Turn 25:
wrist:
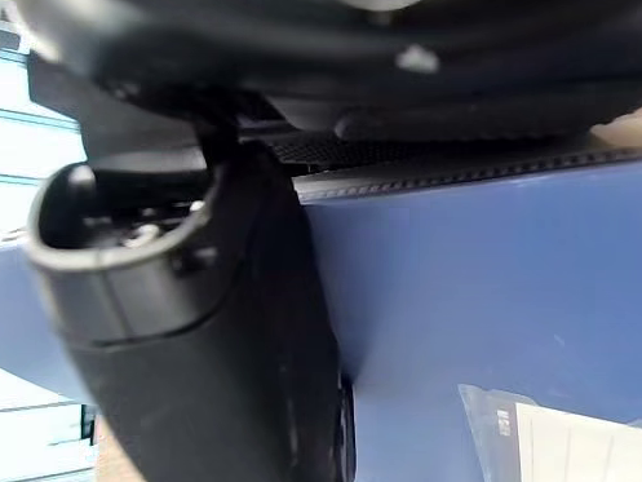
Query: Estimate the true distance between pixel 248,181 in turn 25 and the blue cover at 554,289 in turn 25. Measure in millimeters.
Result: 53 mm
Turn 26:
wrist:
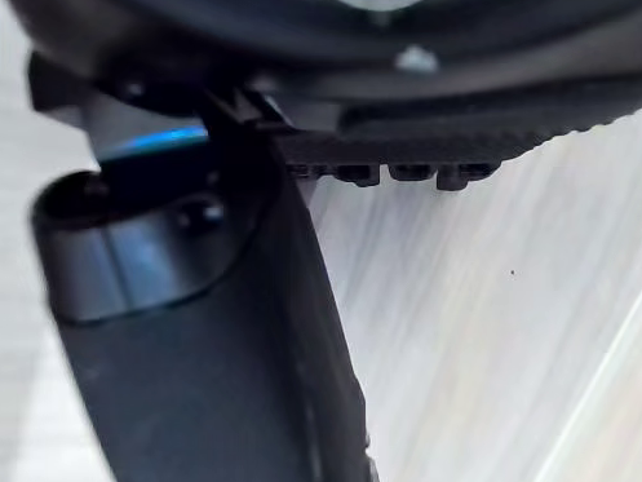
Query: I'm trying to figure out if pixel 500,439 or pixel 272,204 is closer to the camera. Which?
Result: Pixel 272,204
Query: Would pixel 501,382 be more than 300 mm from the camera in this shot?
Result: No
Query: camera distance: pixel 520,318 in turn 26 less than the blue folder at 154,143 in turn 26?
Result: No
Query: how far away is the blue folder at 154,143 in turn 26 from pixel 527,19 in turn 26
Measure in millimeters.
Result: 47 mm
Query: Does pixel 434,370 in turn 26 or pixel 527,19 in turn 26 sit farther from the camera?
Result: Pixel 434,370 in turn 26
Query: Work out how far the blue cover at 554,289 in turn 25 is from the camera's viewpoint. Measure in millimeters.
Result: 61 mm
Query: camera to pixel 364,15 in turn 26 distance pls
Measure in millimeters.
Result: 45 mm
